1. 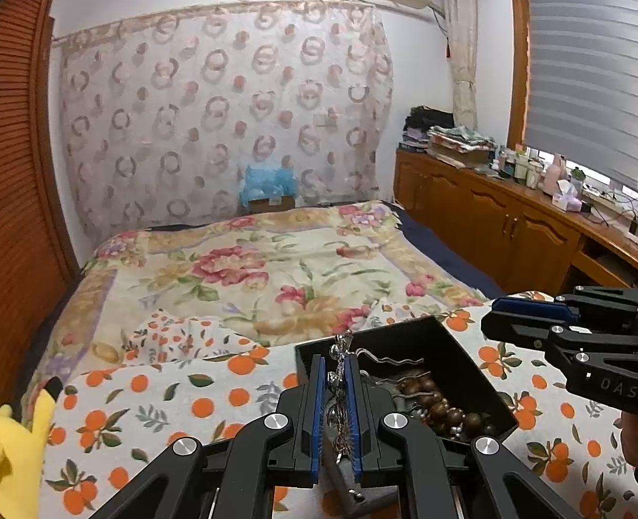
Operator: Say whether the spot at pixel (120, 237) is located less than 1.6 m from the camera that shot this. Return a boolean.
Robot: True
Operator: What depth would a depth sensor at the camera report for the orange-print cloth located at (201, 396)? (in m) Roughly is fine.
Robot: 0.2 m
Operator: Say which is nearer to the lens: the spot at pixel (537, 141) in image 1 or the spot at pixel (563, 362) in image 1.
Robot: The spot at pixel (563, 362) in image 1
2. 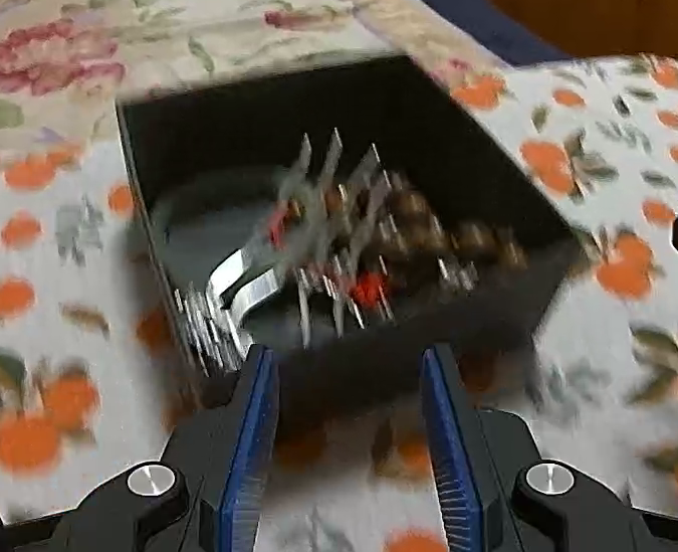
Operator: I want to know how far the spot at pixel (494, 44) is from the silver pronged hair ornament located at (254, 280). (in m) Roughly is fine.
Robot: 0.9 m
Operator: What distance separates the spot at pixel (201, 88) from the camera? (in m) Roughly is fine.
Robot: 0.2 m
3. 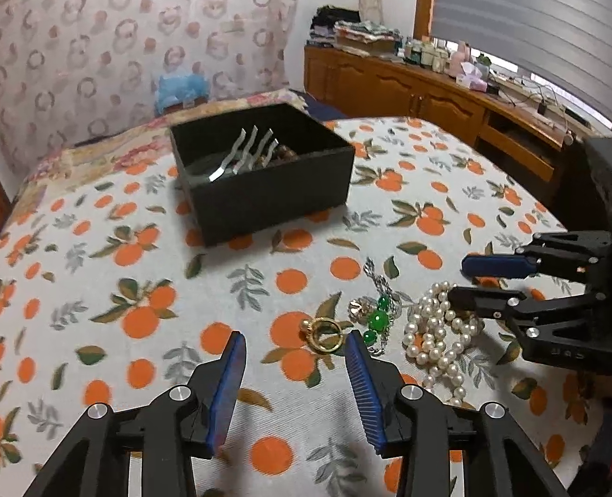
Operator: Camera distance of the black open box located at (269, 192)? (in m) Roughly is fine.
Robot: 0.2 m
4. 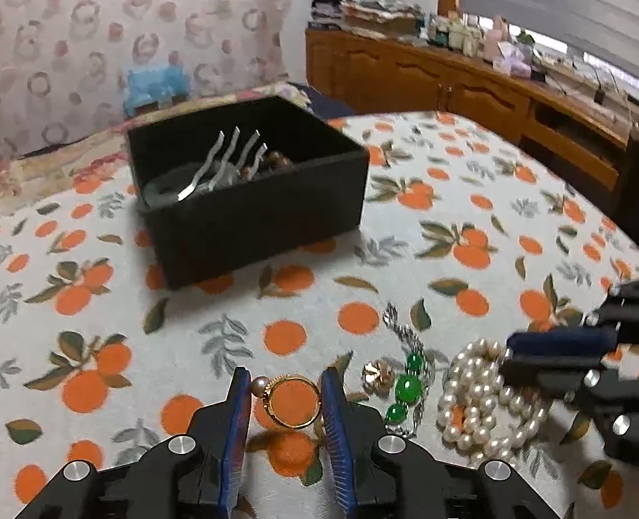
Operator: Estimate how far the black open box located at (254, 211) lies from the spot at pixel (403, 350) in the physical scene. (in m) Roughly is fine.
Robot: 0.1 m
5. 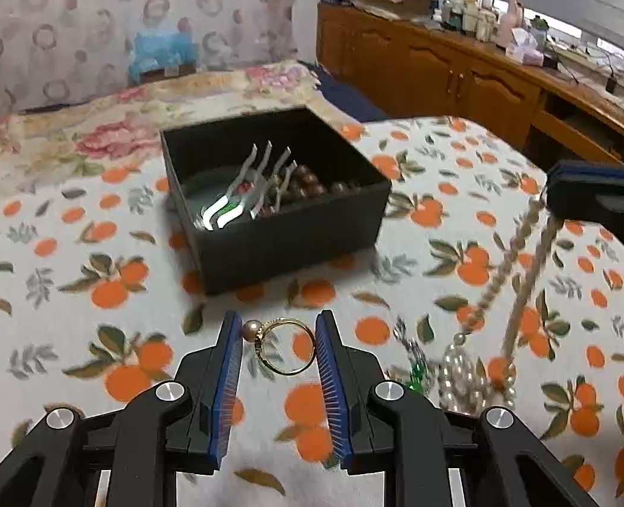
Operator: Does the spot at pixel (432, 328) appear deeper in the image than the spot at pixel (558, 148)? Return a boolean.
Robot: False
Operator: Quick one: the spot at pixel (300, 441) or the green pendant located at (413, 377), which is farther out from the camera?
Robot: The green pendant located at (413, 377)
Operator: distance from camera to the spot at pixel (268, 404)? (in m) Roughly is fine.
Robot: 0.2 m
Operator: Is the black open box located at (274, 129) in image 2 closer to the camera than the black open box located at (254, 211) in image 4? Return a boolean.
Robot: False
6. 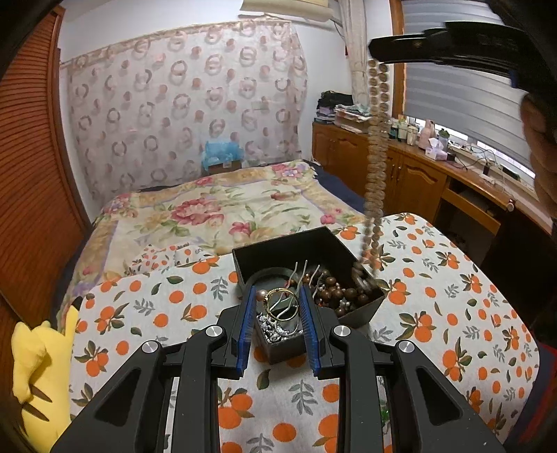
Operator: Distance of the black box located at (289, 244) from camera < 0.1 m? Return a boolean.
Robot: False
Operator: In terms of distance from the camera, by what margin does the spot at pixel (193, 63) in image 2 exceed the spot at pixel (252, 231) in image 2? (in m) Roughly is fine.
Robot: 0.6 m
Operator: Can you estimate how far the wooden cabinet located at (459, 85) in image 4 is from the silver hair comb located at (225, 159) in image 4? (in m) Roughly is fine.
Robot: 1.4 m
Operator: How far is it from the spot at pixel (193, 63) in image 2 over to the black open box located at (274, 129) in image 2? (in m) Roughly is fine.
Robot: 0.7 m
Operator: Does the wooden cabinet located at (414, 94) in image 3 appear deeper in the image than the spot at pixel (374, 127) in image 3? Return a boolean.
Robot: True
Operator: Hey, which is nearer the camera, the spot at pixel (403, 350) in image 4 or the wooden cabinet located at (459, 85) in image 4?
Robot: The spot at pixel (403, 350) in image 4
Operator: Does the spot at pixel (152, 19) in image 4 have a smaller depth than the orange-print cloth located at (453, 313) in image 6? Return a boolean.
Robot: False
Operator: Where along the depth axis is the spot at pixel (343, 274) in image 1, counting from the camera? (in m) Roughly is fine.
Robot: 0.9 m
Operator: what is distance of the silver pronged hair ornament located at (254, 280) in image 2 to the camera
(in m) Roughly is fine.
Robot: 0.2 m
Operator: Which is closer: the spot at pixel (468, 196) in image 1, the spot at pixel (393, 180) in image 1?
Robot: The spot at pixel (468, 196) in image 1
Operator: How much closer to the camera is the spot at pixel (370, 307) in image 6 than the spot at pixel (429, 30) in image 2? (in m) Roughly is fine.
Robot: 0.8 m
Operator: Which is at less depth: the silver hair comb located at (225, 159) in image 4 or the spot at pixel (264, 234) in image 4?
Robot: The spot at pixel (264, 234) in image 4
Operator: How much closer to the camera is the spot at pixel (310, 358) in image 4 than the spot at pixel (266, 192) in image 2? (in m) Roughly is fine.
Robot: 0.1 m
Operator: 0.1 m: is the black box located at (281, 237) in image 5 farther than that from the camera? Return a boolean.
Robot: True
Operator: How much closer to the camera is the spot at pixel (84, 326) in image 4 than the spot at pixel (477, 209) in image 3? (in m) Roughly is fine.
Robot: 0.1 m
